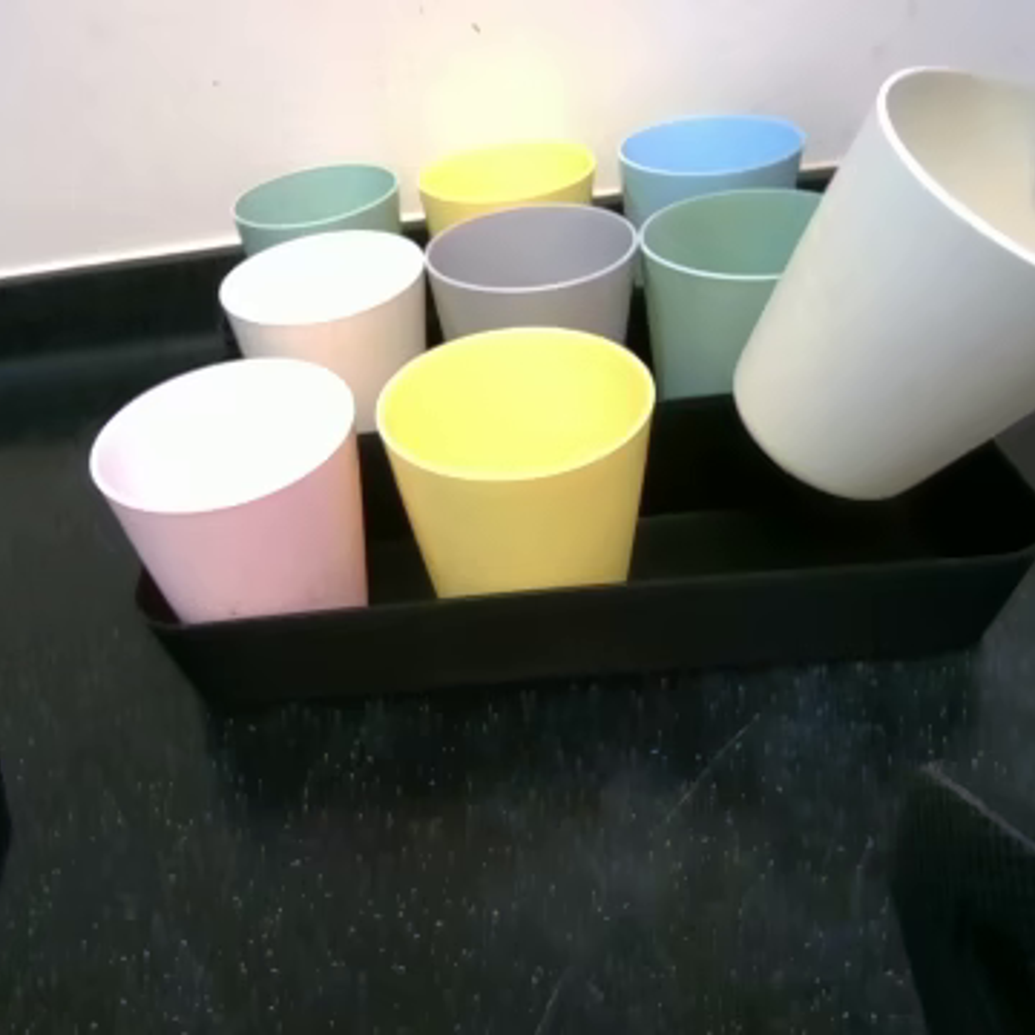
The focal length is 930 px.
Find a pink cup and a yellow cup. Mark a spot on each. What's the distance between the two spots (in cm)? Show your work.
Pink cup: at (225, 449), depth ≈ 31.1 cm
Yellow cup: at (513, 415), depth ≈ 31.7 cm
Difference across the image ≈ 9.7 cm
Depth difference = 31.7 − 31.1 = 0.6 cm
Total distance = √(difference across the image² + depth difference²) = √(9.7² + 0.6²) = 9.7 cm
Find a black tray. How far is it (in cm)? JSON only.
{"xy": [786, 573], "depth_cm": 25.8}
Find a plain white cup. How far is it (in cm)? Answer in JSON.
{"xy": [973, 288], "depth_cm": 19.9}
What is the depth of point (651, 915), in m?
0.229
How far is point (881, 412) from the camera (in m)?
0.238
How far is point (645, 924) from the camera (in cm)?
22.8
